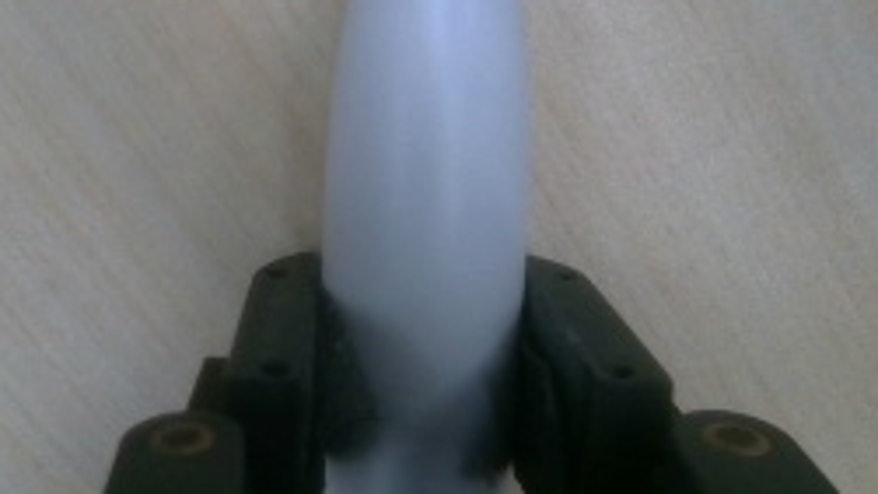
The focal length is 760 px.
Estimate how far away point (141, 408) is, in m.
0.119
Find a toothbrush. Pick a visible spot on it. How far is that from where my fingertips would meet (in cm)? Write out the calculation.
Where the fingertips would meet: pixel (401, 306), depth ≈ 11.2 cm
Toothbrush: pixel (428, 134), depth ≈ 7.7 cm
Ahead = object depth − fingertip depth = 7.7 − 11.2 = -3.5 cm
Right of the fingertips ≈ 0.0 cm
Down from the fingertips ≈ -1.9 cm
Total distance = √(ahead² + right² + down²) = √((-3.5)² + 0.0² + (-1.9)²) = 4.0 cm
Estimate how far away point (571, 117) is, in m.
0.107
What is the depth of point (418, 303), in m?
0.080
